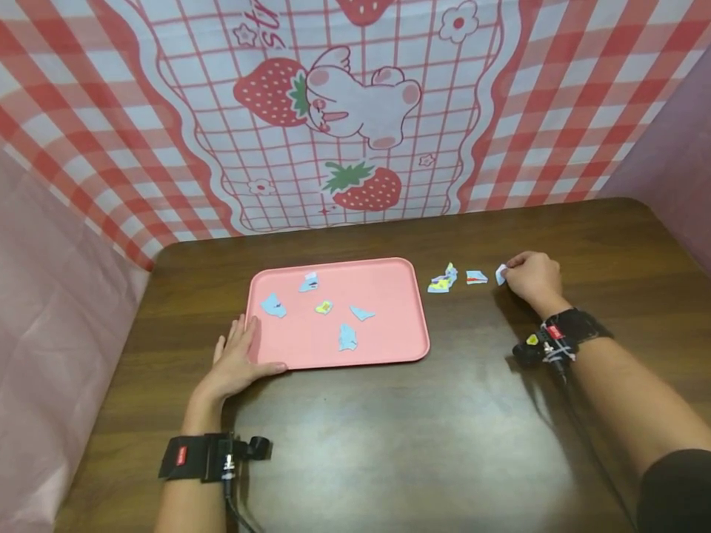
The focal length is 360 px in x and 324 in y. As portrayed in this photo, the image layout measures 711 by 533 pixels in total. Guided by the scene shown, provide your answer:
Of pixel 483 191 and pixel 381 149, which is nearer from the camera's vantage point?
pixel 381 149

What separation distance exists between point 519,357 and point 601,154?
1.396 ft

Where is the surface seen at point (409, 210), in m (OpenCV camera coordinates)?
(0.108, -0.126, 0.732)

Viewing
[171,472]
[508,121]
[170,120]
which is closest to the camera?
[171,472]

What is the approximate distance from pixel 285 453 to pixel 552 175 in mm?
684

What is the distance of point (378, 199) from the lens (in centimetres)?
69.0

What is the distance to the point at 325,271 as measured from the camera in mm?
676

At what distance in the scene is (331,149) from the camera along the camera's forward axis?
571mm

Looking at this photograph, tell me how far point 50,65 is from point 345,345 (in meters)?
0.579

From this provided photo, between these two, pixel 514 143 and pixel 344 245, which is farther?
pixel 344 245

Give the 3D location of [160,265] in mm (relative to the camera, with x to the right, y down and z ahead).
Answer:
(-407, -2, 731)

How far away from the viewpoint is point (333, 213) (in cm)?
72.0

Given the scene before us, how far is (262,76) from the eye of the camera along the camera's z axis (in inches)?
18.21

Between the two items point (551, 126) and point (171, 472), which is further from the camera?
point (551, 126)

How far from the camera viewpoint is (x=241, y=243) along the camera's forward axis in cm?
77.1

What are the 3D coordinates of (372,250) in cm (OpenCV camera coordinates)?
(3.3, -3.5, 71.6)

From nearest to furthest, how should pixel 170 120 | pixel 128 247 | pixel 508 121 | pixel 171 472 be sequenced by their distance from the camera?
pixel 171 472, pixel 170 120, pixel 508 121, pixel 128 247

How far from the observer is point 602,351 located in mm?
435

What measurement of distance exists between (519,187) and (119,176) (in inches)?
28.39

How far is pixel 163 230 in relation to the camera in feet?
2.396

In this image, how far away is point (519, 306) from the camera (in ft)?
2.002

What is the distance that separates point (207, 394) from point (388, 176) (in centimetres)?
47.5

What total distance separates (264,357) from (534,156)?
1.971ft
